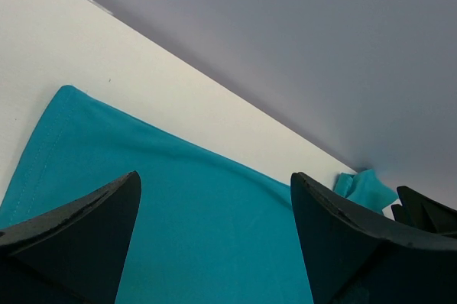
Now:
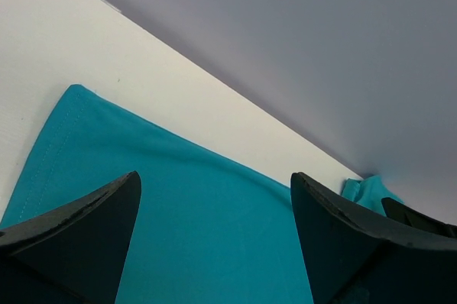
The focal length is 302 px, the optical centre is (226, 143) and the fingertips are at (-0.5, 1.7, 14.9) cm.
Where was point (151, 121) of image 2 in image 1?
[141, 119]
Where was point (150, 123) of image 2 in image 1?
[140, 121]
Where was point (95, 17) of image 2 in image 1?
[86, 19]
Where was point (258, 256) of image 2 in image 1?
[248, 248]
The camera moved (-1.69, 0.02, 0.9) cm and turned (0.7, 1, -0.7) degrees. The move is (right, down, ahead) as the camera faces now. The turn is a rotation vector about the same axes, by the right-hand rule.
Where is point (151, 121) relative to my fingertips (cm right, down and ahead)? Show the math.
In image 1: (141, 119)
Lens distortion: small
Corrected for the turn = (141, 119) rotated by (-0.7, -1, 0.7) degrees = (136, 122)
Shift in x = 136 - 151 = -15 px
Pixels from centre = 136 - 226 = -90 px
Depth = (focal length * move right - pixels from centre * move ahead) / shift = (302 * (-1.69) - (-90) * 0.9) / (-15) = (-510.38 - (-81)) / (-15) = -429.38 / (-15) = 28.6 cm
Right of the camera = (x - centre x) * depth / focal length = (151 - 226) * 28.6 / 302 = -7.1 cm
Down from the camera = (y - centre y) * depth / focal length = (121 - 143) * 28.6 / 302 = -2.1 cm
Offset = (right, down, depth) - fingertips = (-7.1, -2.1, 28.6) - (-0.5, 1.7, 14.9) = (-6.6, -3.8, 13.7) cm
Between the fingers? no
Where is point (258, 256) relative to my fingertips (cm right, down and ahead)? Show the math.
In image 1: (248, 248)
Lens distortion: small
Corrected for the turn = (248, 248) rotated by (-0.7, -1, 0.7) degrees = (241, 252)
Shift in x = 241 - 258 = -17 px
Pixels from centre = 241 - 226 = 15 px
Depth = (focal length * move right - pixels from centre * move ahead) / shift = (302 * (-1.69) - 15 * 0.9) / (-17) = (-510.38 - 13.5) / (-17) = -523.88 / (-17) = 30.8 cm
Right of the camera = (x - centre x) * depth / focal length = (258 - 226) * 30.8 / 302 = 3.3 cm
Down from the camera = (y - centre y) * depth / focal length = (256 - 143) * 30.8 / 302 = 11.5 cm
Offset = (right, down, depth) - fingertips = (3.3, 11.5, 30.8) - (-0.5, 1.7, 14.9) = (3.8, 9.8, 15.9) cm
Between the fingers? no
